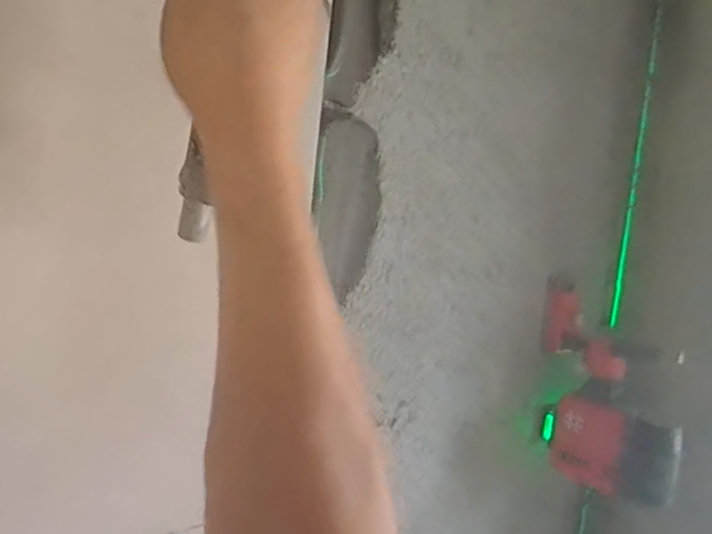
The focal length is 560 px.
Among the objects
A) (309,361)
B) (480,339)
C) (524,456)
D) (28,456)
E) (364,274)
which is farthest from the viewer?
(524,456)

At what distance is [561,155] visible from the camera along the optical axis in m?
0.662

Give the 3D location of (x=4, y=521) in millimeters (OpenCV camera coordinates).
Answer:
(-214, 155, 344)

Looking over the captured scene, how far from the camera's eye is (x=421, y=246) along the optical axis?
551 mm

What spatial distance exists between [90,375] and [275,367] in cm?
18.4

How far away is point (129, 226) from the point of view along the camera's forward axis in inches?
14.57

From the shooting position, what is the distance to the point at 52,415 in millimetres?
359

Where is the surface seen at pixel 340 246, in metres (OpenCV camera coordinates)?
(-0.013, -0.017, 0.480)

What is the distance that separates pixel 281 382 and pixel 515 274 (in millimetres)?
449

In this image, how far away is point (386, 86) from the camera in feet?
1.612

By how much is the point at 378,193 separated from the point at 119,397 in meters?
0.268

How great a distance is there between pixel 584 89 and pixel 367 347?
0.413 metres

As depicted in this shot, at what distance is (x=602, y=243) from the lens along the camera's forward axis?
726 mm

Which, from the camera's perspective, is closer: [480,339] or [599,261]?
[480,339]

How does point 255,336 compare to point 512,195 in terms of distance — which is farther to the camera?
point 512,195

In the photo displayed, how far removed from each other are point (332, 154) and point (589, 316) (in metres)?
0.434

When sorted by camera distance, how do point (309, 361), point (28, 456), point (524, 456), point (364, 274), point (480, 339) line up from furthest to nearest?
point (524, 456) → point (480, 339) → point (364, 274) → point (28, 456) → point (309, 361)

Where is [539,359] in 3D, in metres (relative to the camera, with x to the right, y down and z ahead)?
(0.227, 0.114, 0.685)

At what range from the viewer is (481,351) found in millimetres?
628

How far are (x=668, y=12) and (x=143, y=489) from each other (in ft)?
2.783

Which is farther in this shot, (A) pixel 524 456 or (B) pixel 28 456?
(A) pixel 524 456

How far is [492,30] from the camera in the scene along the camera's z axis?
0.562 meters

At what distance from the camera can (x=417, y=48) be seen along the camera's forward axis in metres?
0.509
